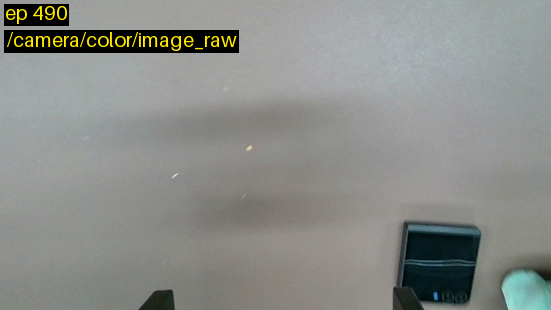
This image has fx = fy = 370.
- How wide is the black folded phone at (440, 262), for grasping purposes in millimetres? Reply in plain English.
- It's about 75 mm across.
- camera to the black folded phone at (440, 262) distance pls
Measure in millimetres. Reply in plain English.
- Estimated at 371 mm.
